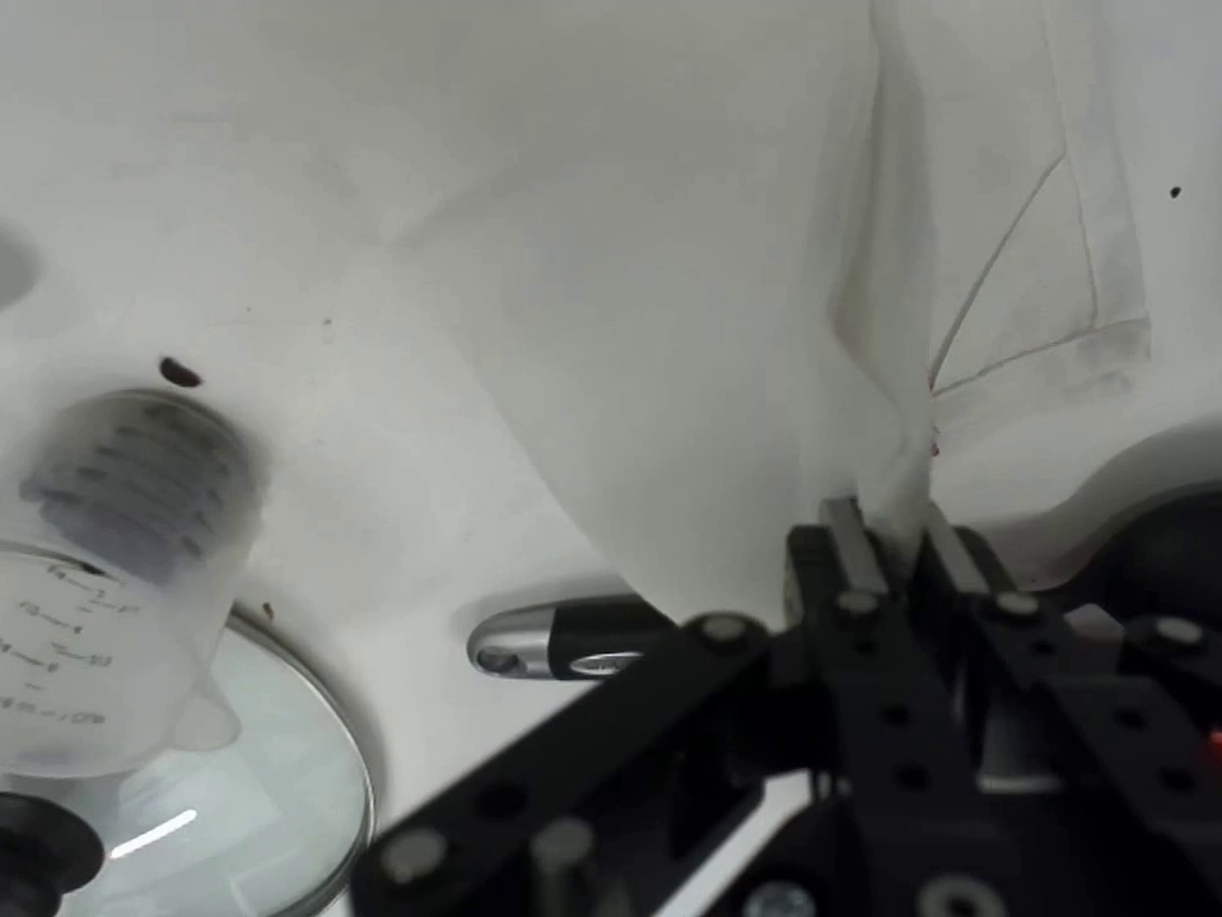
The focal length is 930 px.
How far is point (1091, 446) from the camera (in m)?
0.339
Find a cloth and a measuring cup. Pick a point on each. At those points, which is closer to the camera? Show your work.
Cloth: pixel (719, 233), depth ≈ 27.4 cm
Measuring cup: pixel (63, 577), depth ≈ 22.8 cm
Comparison: 22.8 < 27.4
Answer: measuring cup
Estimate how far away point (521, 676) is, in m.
0.350
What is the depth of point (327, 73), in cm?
24.6
